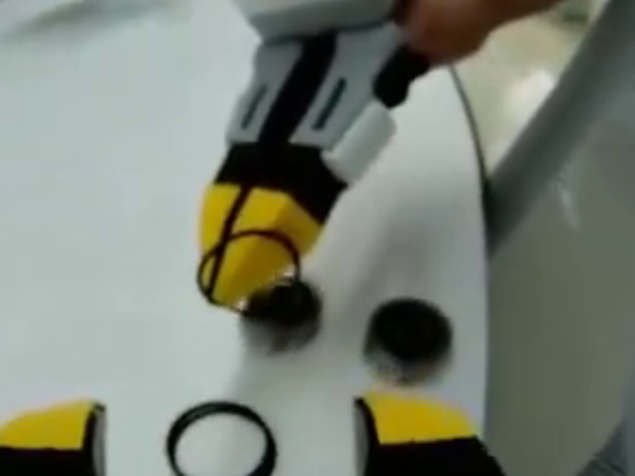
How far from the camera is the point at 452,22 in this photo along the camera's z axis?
21.6cm

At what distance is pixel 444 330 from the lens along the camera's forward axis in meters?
0.215

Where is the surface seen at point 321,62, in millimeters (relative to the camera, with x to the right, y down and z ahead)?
(4, -82, 208)

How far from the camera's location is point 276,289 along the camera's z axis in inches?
9.00

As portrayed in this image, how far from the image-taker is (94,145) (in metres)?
0.355

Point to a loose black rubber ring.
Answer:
[221,446]

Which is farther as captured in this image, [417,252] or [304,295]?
[417,252]

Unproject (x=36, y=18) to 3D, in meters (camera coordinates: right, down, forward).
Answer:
(-0.541, -0.432, 0.719)

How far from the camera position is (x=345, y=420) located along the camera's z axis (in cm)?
19.8

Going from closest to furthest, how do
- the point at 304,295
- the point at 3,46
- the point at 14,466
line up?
1. the point at 14,466
2. the point at 304,295
3. the point at 3,46

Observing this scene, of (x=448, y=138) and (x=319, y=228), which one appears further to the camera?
(x=448, y=138)

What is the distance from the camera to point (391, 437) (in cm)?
9.2

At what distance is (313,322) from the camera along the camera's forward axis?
238mm

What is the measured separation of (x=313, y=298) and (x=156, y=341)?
3.20 inches

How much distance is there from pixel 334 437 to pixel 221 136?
263 millimetres

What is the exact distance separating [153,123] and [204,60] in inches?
6.31

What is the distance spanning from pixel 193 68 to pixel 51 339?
0.366 m

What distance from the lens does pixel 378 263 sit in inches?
10.73
